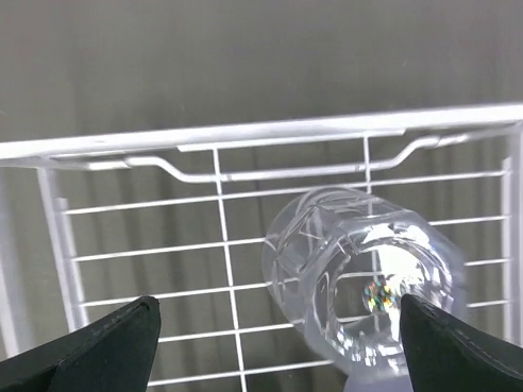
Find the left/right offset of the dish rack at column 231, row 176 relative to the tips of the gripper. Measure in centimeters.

left: 3.1 cm

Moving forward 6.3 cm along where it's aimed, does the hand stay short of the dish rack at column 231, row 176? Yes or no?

yes

